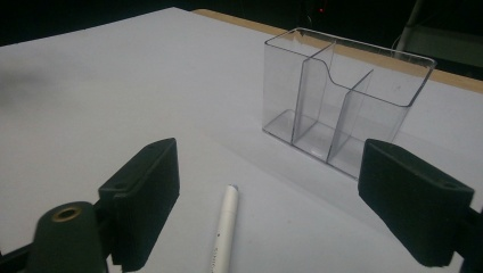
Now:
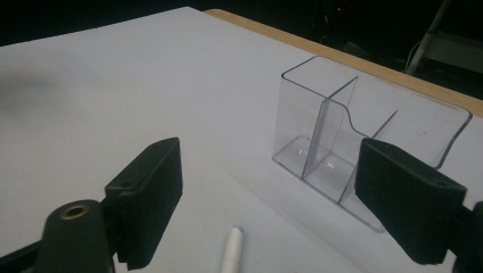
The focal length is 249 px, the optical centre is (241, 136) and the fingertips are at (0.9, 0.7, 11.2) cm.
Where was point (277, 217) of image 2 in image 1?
[270, 178]
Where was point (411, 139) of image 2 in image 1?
[388, 95]
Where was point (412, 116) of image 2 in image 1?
[387, 74]
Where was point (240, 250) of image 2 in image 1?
[236, 204]
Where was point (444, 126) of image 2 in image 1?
[415, 80]
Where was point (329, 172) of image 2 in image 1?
[316, 137]
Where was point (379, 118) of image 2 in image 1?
[357, 76]
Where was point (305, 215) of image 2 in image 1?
[296, 175]
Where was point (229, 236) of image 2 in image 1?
[225, 193]
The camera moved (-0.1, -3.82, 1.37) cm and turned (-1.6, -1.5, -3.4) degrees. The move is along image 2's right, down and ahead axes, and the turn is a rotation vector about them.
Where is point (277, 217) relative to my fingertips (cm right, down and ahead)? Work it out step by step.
In image 1: (270, 178)
Lens distortion: small
Corrected for the turn = (270, 178) rotated by (1.6, 1.5, 3.4) degrees = (274, 173)
Parallax in y = 173 - 217 = -44 px
Pixels from centre = 173 - 136 = 37 px
Depth = (focal length * move down - pixels from centre * move ahead) / parallax = (249 * (-3.82) - 37 * 1.37) / (-44) = (-951.18 - 50.69) / (-44) = -1001.87 / (-44) = 22.8 cm
Right of the camera = (x - centre x) * depth / focal length = (277 - 241) * 22.8 / 249 = 3.3 cm
Down from the camera = (y - centre y) * depth / focal length = (217 - 136) * 22.8 / 249 = 7.4 cm
From the fingertips = (right, down, depth) - fingertips = (3.3, 7.4, 22.8) - (0.9, 0.7, 11.2) = (2.4, 6.7, 11.6) cm
Between the fingers? no
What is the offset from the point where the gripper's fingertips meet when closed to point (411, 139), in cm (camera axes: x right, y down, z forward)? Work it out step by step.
In image 1: (388, 95)
Lens distortion: small
Corrected for the turn = (388, 95) rotated by (1.6, 1.5, 3.4) degrees = (400, 96)
Parallax in y = 96 - 139 = -43 px
Pixels from centre = 96 - 136 = -40 px
Depth = (focal length * move down - pixels from centre * move ahead) / parallax = (249 * (-3.82) - (-40) * 1.37) / (-43) = (-951.18 - (-54.8)) / (-43) = -896.38 / (-43) = 20.8 cm
Right of the camera: about 14.4 cm
Down from the camera: about 0.3 cm
From the fingertips = (right, down, depth) - fingertips = (14.4, 0.3, 20.8) - (0.9, 0.7, 11.2) = (13.5, -0.4, 9.6) cm
Between the fingers? no
